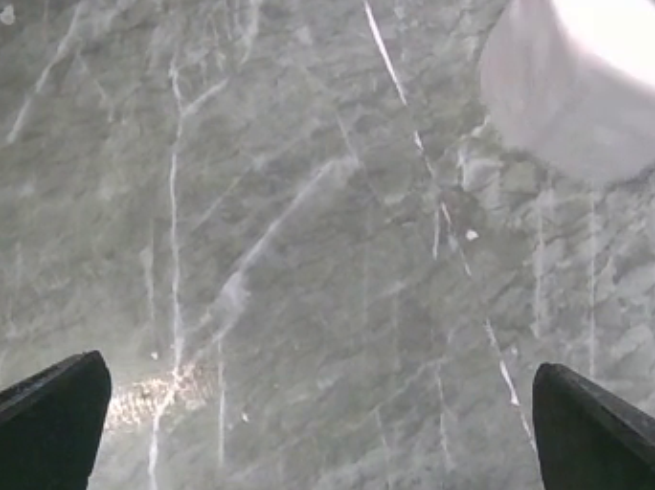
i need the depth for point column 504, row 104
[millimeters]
The depth of point column 504, row 104 is 380 mm.
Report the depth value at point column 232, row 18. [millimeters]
In camera coordinates, point column 232, row 18 has a depth of 398 mm.
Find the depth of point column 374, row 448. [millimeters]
Point column 374, row 448 is at a depth of 344 mm.
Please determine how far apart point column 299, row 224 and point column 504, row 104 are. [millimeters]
The estimated distance from point column 504, row 104 to point column 299, row 224 is 120 mm.
